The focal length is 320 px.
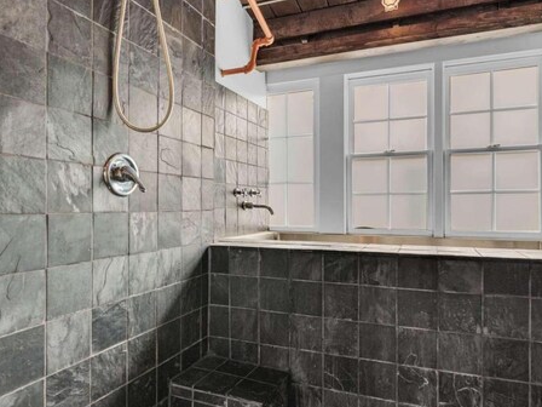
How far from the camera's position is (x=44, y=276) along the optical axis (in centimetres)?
109

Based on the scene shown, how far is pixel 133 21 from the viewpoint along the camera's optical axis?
1.43 metres

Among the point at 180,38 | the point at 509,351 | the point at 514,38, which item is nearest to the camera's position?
the point at 509,351

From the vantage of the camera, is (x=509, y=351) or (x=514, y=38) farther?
(x=514, y=38)

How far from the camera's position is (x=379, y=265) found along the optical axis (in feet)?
4.88

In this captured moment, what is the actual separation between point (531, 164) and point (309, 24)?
187cm

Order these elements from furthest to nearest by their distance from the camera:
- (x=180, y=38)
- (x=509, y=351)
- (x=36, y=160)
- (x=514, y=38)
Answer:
(x=514, y=38) → (x=180, y=38) → (x=509, y=351) → (x=36, y=160)

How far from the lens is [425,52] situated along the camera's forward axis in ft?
7.49

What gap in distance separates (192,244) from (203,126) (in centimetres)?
70

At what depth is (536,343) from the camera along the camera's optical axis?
1.26 metres

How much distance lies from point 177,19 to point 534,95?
234 cm

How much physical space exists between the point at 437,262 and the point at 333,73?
1.78m

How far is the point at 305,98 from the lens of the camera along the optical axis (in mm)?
2686

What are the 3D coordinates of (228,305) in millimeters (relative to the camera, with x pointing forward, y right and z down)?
(1803, -237, 575)

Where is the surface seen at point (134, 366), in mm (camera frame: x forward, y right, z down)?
(1423, -593, 713)

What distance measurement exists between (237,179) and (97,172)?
110 cm

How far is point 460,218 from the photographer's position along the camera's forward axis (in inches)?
88.6

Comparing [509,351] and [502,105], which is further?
[502,105]

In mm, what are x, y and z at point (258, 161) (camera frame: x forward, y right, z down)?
(2585, -97, -345)

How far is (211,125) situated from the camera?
198 cm

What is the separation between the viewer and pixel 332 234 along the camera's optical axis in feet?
8.49

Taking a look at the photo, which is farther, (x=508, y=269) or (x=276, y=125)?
(x=276, y=125)

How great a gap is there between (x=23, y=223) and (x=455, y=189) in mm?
2476
